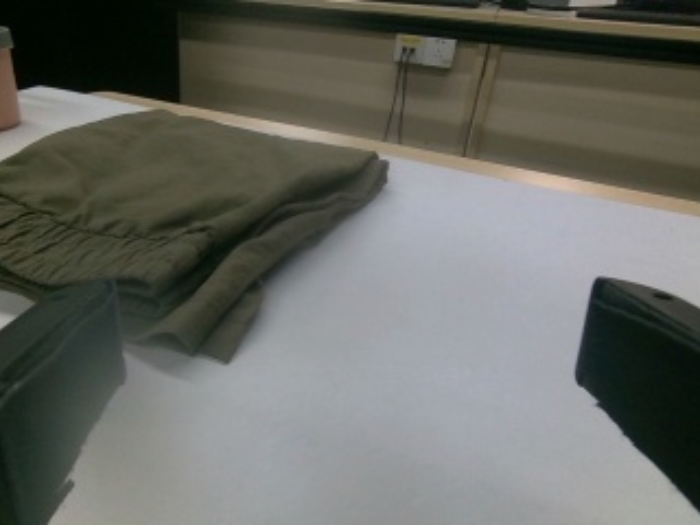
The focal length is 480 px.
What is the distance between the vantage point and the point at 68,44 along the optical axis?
114.0 centimetres

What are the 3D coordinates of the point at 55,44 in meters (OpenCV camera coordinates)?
(-0.732, -0.543, 1.111)

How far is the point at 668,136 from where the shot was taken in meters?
1.363

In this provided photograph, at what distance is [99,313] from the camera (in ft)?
0.252

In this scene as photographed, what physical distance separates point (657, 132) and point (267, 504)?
5.060 feet

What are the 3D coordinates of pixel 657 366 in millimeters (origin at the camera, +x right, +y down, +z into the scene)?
(45, 15, 73)

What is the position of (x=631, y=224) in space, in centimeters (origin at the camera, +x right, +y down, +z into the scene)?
(21.0, -2.9, 37.7)

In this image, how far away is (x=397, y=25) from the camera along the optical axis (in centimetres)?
106.8

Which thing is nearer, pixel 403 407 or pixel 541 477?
pixel 541 477

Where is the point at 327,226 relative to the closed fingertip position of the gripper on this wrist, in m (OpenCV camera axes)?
(-0.013, -0.029, 0.189)

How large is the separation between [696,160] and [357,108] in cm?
95.1

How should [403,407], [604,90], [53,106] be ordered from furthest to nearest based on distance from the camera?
[604,90] > [53,106] > [403,407]

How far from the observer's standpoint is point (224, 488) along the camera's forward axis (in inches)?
6.26

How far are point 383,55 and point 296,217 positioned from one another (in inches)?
51.75

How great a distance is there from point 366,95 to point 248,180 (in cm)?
129.5

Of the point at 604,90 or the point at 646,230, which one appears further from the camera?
the point at 604,90

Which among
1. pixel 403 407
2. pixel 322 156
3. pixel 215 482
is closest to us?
pixel 215 482

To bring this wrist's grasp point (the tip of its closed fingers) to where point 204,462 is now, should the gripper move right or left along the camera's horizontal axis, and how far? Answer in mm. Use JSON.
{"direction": "left", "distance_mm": 50}

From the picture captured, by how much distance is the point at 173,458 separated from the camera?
16.6 centimetres

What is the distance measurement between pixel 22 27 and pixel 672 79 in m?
1.605

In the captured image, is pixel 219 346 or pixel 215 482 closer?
pixel 215 482

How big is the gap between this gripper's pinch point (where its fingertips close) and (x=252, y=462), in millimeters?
93

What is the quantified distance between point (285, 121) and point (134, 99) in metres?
1.040

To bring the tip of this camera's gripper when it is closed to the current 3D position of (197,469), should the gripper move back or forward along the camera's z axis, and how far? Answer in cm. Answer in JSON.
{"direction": "forward", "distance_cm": 5.1}

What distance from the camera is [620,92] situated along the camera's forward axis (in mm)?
1346

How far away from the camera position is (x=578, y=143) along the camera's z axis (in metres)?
1.440

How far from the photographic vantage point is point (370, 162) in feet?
1.223
